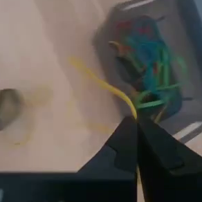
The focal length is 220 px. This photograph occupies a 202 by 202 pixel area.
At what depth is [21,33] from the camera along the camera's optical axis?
0.976 feet

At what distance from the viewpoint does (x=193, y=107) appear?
37.2 cm

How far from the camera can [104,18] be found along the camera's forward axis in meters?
0.342

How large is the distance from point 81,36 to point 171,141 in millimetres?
280

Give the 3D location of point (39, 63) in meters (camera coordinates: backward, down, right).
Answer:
(-0.307, -0.052, -0.083)

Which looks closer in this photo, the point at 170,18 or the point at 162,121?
the point at 170,18

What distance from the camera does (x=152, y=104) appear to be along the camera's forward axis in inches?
13.91

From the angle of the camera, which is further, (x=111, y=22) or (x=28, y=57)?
(x=111, y=22)

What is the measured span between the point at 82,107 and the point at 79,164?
82 mm

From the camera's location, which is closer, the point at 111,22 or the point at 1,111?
the point at 1,111

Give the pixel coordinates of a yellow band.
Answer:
(105, 86)

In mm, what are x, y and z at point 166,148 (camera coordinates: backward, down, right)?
(-71, 15, 21)

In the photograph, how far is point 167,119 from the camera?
0.380 metres

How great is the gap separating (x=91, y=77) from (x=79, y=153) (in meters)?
0.112

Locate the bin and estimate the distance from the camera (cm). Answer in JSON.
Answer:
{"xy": [164, 65], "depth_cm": 37.0}

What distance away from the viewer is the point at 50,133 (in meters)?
0.313

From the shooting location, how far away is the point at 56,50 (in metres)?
0.315

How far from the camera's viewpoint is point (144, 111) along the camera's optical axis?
35.0 cm

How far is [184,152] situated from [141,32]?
31.3cm
